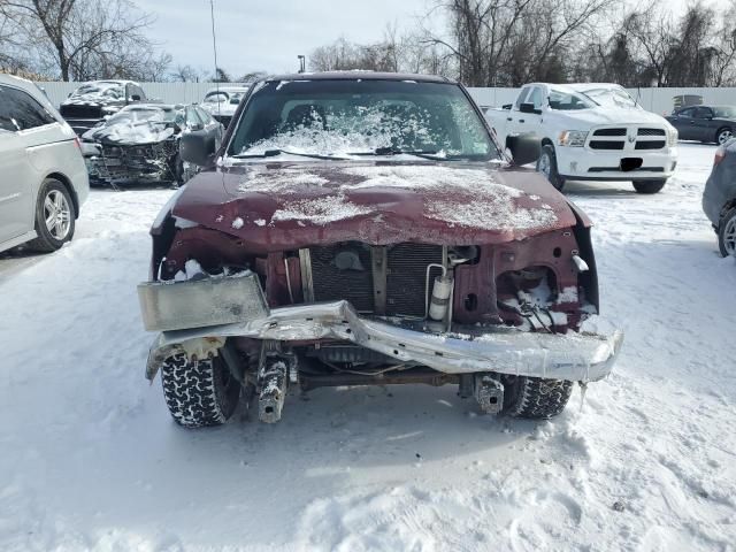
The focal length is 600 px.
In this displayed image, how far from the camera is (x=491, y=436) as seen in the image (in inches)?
122

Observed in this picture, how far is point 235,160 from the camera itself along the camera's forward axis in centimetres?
370

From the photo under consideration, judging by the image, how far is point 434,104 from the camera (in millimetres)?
4199

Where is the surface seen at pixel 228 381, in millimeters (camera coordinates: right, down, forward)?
(-730, 550, 3129)

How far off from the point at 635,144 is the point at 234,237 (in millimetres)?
8759

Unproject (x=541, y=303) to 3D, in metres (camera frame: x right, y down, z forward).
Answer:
(0.83, 0.13, 2.88)

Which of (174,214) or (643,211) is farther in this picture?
(643,211)

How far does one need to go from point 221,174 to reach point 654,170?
8.61m

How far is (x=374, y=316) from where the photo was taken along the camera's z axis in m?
2.71

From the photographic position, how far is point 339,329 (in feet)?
8.13

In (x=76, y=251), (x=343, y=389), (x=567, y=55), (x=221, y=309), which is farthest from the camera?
(x=567, y=55)

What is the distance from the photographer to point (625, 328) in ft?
14.9

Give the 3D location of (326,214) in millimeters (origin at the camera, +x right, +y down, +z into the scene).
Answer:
(-180, -264, 2574)

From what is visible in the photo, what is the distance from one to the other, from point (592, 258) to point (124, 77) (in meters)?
34.0

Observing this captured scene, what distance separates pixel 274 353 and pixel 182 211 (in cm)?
75

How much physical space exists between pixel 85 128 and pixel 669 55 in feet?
137

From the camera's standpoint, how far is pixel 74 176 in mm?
6828

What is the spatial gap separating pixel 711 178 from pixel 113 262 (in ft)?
20.7

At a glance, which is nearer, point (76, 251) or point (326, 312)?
point (326, 312)

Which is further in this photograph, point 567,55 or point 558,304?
point 567,55

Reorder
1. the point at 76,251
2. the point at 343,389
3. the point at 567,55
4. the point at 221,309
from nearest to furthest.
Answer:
the point at 221,309 < the point at 343,389 < the point at 76,251 < the point at 567,55

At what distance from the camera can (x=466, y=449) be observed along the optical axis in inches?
117

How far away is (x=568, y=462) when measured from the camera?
2865 mm
